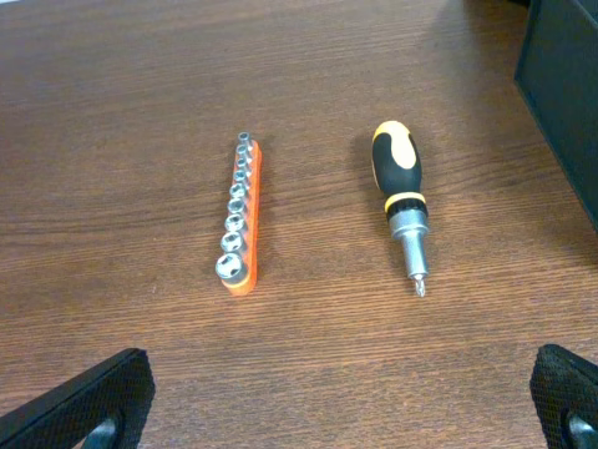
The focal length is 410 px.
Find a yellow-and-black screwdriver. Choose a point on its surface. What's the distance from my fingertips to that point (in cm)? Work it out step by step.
Where the fingertips would meet: pixel (340, 368), depth ≈ 9.5 cm
Yellow-and-black screwdriver: pixel (395, 155), depth ≈ 24.8 cm
Ahead = object depth − fingertip depth = 24.8 − 9.5 = 15.3 cm
Right of the fingertips ≈ 3.2 cm
Down from the fingertips ≈ -7.7 cm
Distance = √(ahead² + right² + down²) = √(15.3² + 3.2² + (-7.7)²) = 17.4 cm
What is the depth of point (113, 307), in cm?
24.6
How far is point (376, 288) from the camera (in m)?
0.232
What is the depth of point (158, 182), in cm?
30.2
